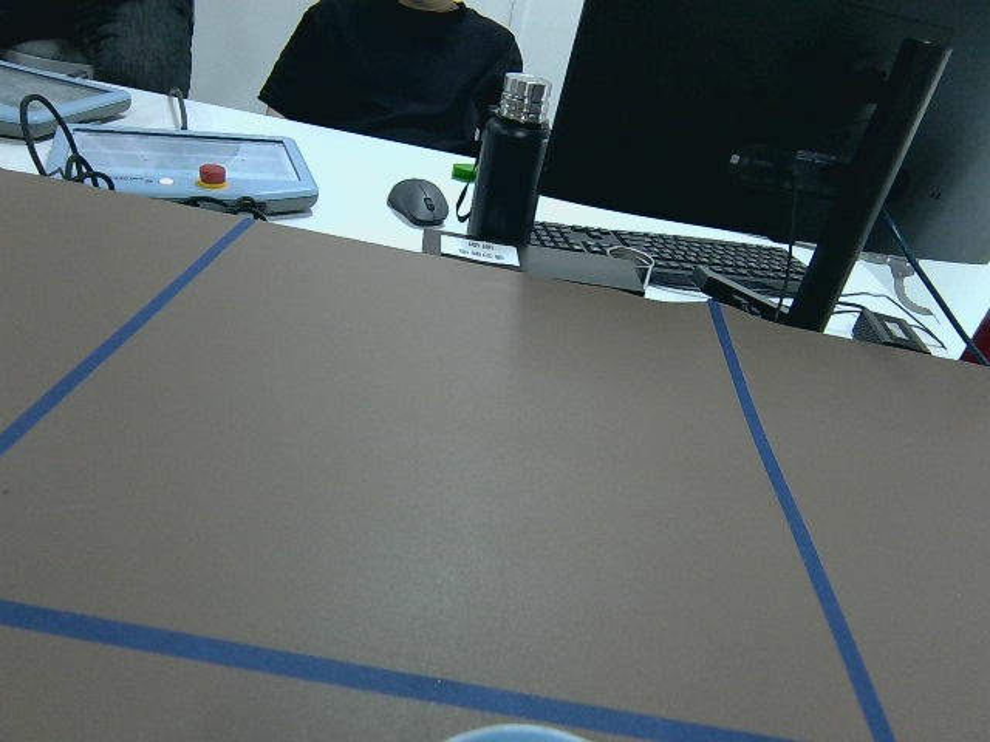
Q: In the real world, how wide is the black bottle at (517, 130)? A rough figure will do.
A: 6 cm
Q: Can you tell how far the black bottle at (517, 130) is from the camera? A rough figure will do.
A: 69 cm
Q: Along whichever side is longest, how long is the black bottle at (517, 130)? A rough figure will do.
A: 16 cm
